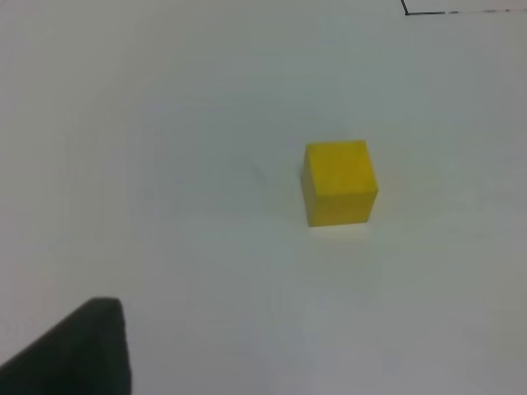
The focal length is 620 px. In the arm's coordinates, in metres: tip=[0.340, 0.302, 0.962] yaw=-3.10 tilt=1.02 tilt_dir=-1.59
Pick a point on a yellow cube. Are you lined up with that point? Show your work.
Yellow cube: pixel (338, 180)
Going straight down, the gripper lands: below the image
Offset right in the image ≈ 0.029 m
Offset up in the image ≈ 0.163 m
Image right, in the arm's axes = (cos(yaw), sin(yaw)) = (cos(-3.10), sin(-3.10)) = (-0.999, -0.042)
Image up, in the arm's axes = (-sin(yaw), cos(yaw)) = (0.042, -0.999)
Move = offset right × image right + offset up × image up = 0.029 × (-0.999, -0.042) + 0.163 × (0.042, -0.999) = (-0.022, -0.164) m
Target = tip + move = (0.340, 0.302) + (-0.022, -0.164) = (0.318, 0.138) m
Length of the move = √((-0.022)² + (-0.164)²) = 0.165 m
Lined up (within 0.02 m)? 0.165 ≥ 0.02, so no
